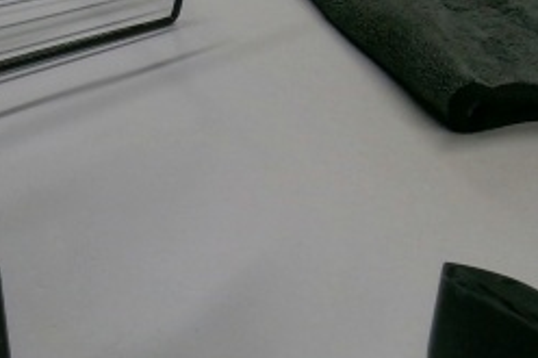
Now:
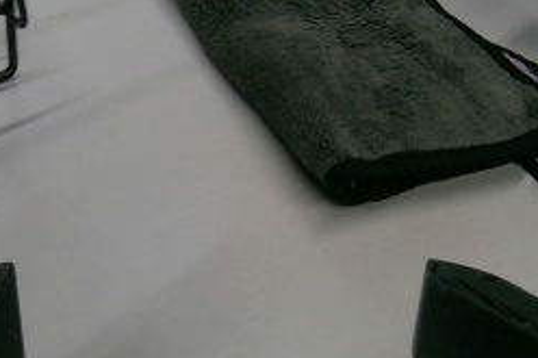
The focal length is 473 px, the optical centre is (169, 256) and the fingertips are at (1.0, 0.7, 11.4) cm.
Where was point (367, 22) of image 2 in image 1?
out of view
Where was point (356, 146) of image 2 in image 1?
[475, 76]
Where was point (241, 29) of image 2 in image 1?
out of view
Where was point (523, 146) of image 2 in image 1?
out of view
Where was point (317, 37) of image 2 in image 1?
[425, 0]
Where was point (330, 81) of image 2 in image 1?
[444, 31]
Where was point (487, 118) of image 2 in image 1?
out of view
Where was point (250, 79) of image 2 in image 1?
[373, 29]
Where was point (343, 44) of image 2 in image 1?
[447, 7]
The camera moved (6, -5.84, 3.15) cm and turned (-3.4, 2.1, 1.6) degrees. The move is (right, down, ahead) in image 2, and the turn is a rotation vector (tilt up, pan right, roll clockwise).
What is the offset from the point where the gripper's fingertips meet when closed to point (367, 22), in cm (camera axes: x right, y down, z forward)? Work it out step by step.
Match in image 1: out of view, so can't triangulate
Depth ≈ 25.4 cm
Right of the camera ≈ 10.7 cm
Down from the camera ≈ -12.7 cm
From the fingertips = (right, down, depth) - fingertips = (10.7, -12.7, 25.4) - (1.0, 0.7, 11.4) = (9.7, -13.4, 14.0) cm
Between the fingers? no
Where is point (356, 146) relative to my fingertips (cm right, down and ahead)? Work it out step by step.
Match in image 1: (475, 76)
Lens distortion: small
Corrected for the turn = (475, 76) rotated by (3.4, -2.1, -1.6) degrees = (453, 39)
Parallax in y = 39 - 146 = -107 px
Pixels from centre = 39 - 256 = -217 px
Depth = (focal length * move down - pixels from centre * move ahead) / parallax = (473 * (-5.84) - (-217) * 3.15) / (-107) = (-2762.32 - (-683.55)) / (-107) = -2078.77 / (-107) = 19.4 cm
Right of the camera = (x - centre x) * depth / focal length = (356 - 169) * 19.4 / 473 = 7.7 cm
Down from the camera = (y - centre y) * depth / focal length = (146 - 256) * 19.4 / 473 = -4.5 cm
From the fingertips = (right, down, depth) - fingertips = (7.7, -4.5, 19.4) - (1.0, 0.7, 11.4) = (6.7, -5.2, 8.0) cm
Between the fingers? no
